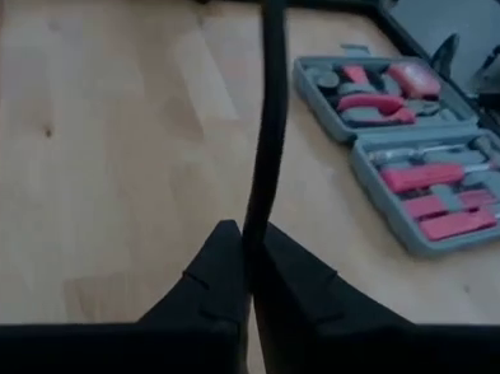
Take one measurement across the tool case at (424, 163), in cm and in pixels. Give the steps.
Real span ≈ 26.1 cm
Edges: (321, 57), (497, 238)
Span in the image = √((497 − 321)² + (238 − 57)²) = 252 px
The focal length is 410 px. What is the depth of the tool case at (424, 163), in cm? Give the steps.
Depth = focal length × real span ÷ span in the image = 410 × 26.1 ÷ 252 = 42.5 cm
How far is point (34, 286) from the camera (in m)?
0.259
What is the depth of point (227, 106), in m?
0.422
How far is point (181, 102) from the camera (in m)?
0.410
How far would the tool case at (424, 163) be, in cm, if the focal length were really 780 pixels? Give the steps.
Depth = focal length × real span ÷ span in the image = 780 × 26.1 ÷ 252 = 80.8 cm
